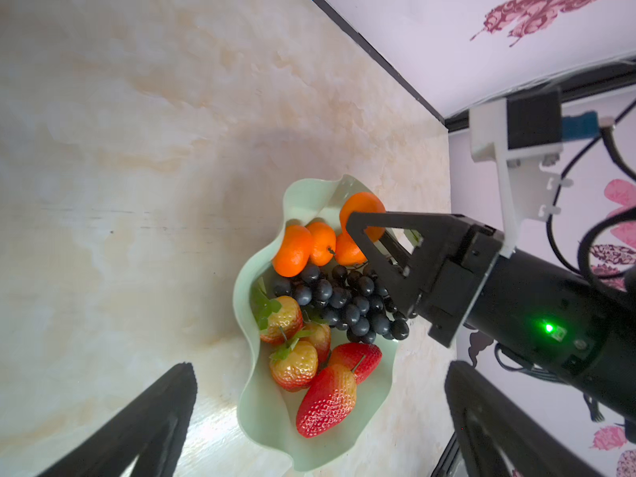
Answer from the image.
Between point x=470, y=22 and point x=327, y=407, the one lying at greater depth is point x=470, y=22.
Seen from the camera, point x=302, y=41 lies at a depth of twenty-nine centimetres.
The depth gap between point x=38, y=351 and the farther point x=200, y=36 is six centimetres.
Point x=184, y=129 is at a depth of twenty centimetres.
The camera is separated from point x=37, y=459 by fourteen centimetres.
